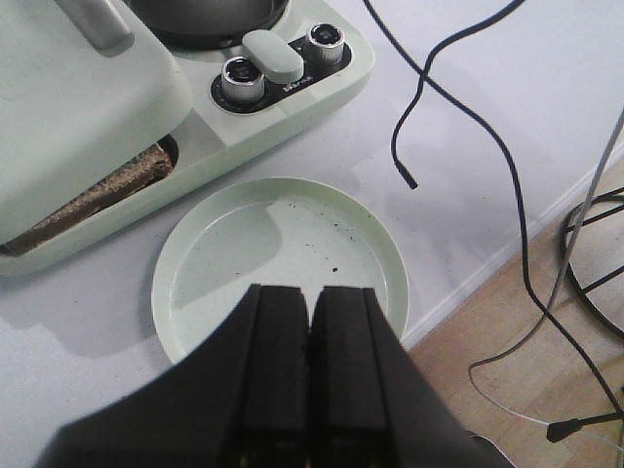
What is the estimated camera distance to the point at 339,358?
0.085 meters

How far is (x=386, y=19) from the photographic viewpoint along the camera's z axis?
549mm

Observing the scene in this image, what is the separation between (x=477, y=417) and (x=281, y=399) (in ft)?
3.868

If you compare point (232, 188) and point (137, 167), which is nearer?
point (137, 167)

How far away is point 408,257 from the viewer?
393 mm

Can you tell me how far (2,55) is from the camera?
0.297m

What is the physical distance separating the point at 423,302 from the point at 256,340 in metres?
0.303

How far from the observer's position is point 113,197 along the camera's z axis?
314mm

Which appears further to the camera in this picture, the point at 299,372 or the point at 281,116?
the point at 281,116

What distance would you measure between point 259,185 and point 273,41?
0.113m

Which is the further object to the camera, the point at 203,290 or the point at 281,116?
the point at 281,116

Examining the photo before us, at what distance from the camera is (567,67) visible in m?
0.542

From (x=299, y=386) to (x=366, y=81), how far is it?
38.2 cm

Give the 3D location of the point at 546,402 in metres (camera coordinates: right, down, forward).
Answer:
(0.553, 0.450, 1.143)

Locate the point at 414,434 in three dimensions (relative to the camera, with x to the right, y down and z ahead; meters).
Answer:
(0.014, 0.032, 0.068)

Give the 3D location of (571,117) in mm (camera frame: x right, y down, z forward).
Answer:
(269, -99, 502)

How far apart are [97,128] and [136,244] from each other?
0.398 feet

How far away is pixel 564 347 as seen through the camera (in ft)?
4.006

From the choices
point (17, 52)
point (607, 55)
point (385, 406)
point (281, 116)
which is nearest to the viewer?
point (385, 406)

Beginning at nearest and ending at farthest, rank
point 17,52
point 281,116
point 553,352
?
point 17,52 < point 281,116 < point 553,352

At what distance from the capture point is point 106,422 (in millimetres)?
65

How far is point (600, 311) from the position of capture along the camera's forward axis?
4.161 feet

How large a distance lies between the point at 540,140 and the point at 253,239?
306 mm
